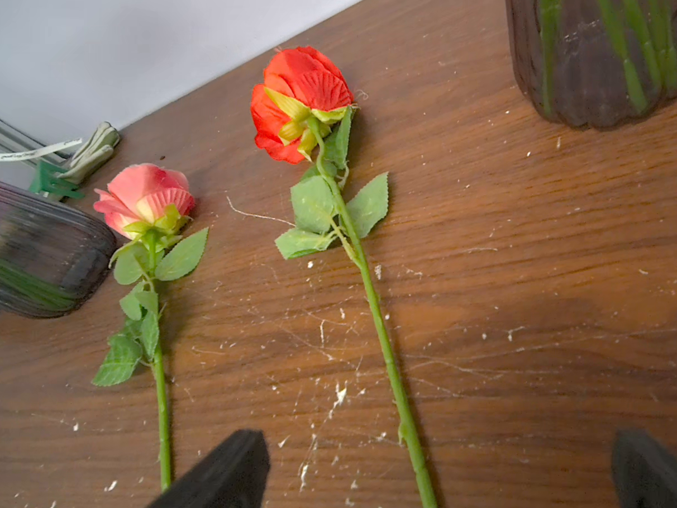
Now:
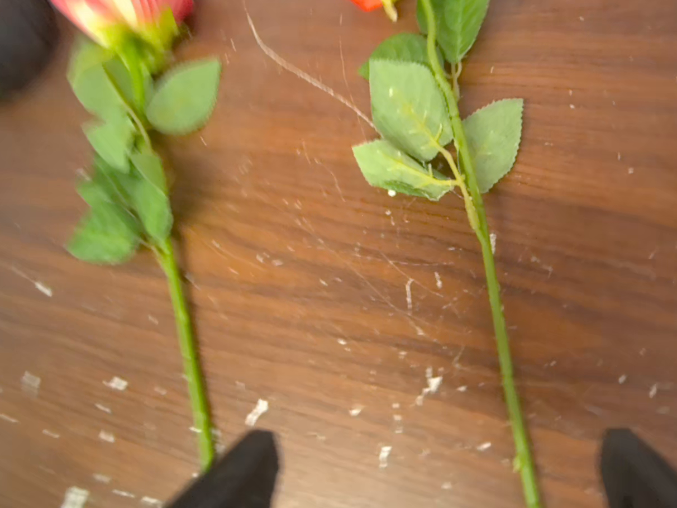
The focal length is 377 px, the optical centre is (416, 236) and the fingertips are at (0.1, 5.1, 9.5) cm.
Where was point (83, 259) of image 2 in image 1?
[101, 387]
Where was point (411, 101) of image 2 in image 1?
[315, 200]
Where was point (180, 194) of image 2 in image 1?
[174, 321]
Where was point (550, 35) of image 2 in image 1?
[406, 130]
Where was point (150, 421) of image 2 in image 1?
out of view
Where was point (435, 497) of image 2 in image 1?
[345, 499]
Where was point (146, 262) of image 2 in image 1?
[146, 380]
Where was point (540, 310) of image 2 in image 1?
[416, 306]
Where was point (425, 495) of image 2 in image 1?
[337, 501]
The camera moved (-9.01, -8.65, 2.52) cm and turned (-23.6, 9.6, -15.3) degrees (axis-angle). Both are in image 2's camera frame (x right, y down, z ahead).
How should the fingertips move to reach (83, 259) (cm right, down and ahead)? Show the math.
Match in image 1: (101, 387)
Lens distortion: small, but non-square pixels can throw off triangulation
Depth ~ 21.0 cm
Right of the camera ~ -18.7 cm
Down from the camera ~ 1.2 cm
Offset = (right, down, depth) - fingertips = (-18.7, 1.2, 21.0) - (0.1, 5.1, 9.5) = (-18.8, -3.9, 11.5) cm
Between the fingers? no
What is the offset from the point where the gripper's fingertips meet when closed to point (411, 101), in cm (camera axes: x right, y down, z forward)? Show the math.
Match in image 1: (315, 200)
Lens distortion: small
With the camera's turn undone = (315, 200) rotated by (23.6, -9.6, 15.3) degrees = (261, -24)
Shift in x = 261 - 411 = -150 px
Pixels from centre = 261 - 416 = -155 px
Depth = (focal length * move right - pixels from centre * move ahead) / shift = (377 * (-9.01) - (-155) * 2.52) / (-150) = (-3396.77 - (-390.6)) / (-150) = -3006.17 / (-150) = 20.0 cm
Right of the camera ~ -0.3 cm
Down from the camera ~ -6.7 cm
Offset = (right, down, depth) - fingertips = (-0.3, -6.7, 20.0) - (0.1, 5.1, 9.5) = (-0.4, -11.8, 10.5) cm
Between the fingers? no
